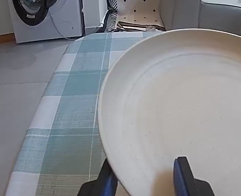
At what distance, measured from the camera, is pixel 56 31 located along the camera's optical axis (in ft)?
5.343

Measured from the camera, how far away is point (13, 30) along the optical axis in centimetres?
166.2

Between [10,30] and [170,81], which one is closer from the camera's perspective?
[170,81]

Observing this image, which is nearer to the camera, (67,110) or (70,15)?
(67,110)

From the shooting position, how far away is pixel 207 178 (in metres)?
0.123

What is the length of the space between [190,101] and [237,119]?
42mm

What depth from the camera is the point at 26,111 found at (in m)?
1.041

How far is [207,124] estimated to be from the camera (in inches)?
5.91

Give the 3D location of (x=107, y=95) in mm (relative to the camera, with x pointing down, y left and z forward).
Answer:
(-2, 8, 142)

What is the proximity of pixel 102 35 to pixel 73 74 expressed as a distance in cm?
19.0

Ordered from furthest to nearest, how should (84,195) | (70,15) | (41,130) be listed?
1. (70,15)
2. (41,130)
3. (84,195)

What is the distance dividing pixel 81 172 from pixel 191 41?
0.181m

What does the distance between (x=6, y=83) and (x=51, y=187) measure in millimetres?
1263

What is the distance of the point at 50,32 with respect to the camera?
1.629 meters

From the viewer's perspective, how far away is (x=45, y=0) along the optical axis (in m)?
1.258

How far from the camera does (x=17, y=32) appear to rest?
1621 mm

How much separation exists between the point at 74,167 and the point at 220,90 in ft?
0.578

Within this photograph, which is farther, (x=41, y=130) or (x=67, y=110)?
(x=67, y=110)

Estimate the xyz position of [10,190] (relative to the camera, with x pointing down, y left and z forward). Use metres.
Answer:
(0.103, 0.130, 0.208)

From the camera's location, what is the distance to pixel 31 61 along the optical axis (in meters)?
1.451

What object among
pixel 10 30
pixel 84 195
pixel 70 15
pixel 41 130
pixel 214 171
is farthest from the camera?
pixel 10 30

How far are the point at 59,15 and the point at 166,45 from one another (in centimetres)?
157.4

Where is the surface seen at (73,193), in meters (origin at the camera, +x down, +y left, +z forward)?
(0.099, 0.052, 0.208)
